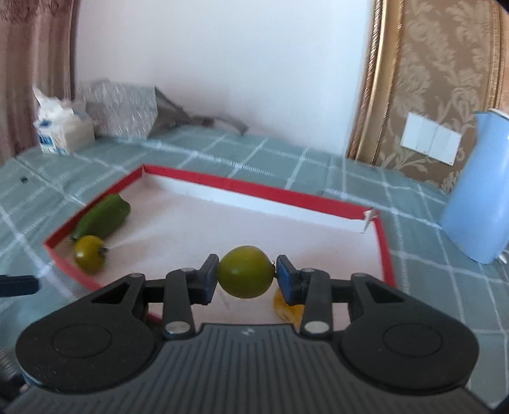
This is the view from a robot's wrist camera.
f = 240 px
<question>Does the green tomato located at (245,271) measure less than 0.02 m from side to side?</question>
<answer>no</answer>
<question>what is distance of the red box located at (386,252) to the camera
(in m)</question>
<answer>0.202 m</answer>
